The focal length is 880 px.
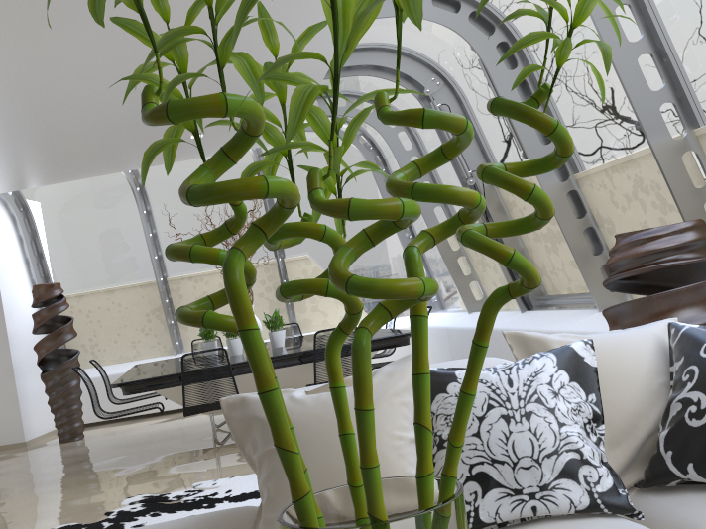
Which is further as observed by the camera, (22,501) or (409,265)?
(22,501)

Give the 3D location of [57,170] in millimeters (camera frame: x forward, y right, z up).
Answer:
(9145, -3069, 970)

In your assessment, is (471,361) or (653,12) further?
(653,12)

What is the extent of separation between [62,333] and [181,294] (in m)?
1.85

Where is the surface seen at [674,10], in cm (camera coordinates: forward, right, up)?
(468, 170, 134)

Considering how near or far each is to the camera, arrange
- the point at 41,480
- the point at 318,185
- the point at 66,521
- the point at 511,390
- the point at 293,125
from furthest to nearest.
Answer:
the point at 41,480
the point at 66,521
the point at 511,390
the point at 293,125
the point at 318,185

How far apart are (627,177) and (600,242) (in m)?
0.83

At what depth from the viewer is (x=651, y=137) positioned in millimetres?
4872

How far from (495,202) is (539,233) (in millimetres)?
610

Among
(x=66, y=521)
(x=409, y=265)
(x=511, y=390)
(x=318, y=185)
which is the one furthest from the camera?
(x=66, y=521)

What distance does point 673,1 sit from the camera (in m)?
4.66

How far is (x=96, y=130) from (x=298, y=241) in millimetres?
6943

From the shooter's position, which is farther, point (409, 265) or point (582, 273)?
point (582, 273)

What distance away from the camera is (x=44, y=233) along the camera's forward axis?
11.3 m

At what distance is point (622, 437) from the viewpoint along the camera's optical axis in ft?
8.18

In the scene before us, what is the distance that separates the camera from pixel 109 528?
5164 millimetres

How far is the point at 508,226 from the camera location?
0.88 metres

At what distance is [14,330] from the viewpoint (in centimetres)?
1042

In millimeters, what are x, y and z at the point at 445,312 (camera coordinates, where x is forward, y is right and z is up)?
(10512, 1110, -576)

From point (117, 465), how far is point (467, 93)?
14.6ft

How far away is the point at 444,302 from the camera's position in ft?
37.0

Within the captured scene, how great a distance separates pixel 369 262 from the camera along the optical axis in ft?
37.1

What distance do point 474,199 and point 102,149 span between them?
7969mm
